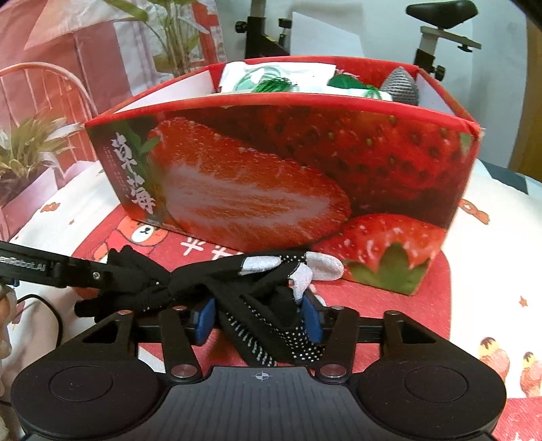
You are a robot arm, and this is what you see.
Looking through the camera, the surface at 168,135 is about 0.153 m away.
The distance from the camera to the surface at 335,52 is 0.705 m.
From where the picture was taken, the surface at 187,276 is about 0.161 m away.
